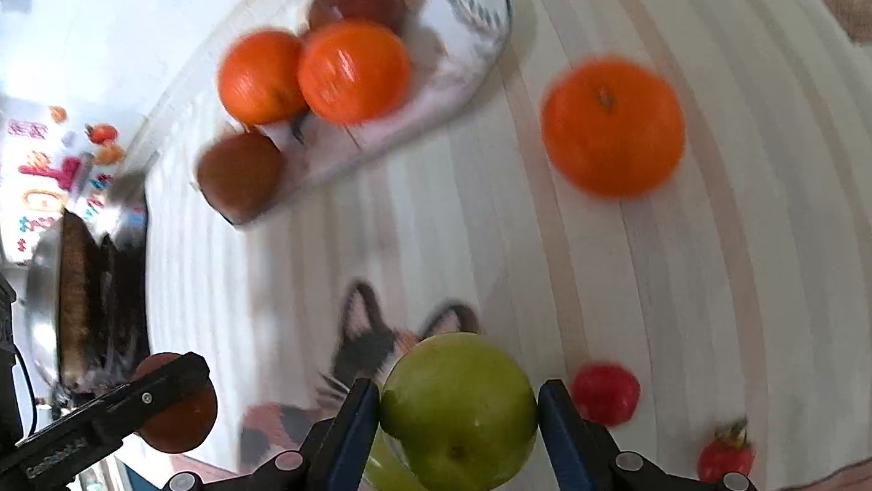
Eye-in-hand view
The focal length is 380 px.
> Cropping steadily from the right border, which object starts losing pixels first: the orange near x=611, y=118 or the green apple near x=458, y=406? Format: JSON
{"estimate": "the orange"}
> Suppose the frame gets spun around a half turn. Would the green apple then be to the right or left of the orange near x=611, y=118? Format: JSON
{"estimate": "right"}
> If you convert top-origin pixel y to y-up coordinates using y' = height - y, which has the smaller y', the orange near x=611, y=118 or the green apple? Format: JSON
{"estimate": "the green apple"}
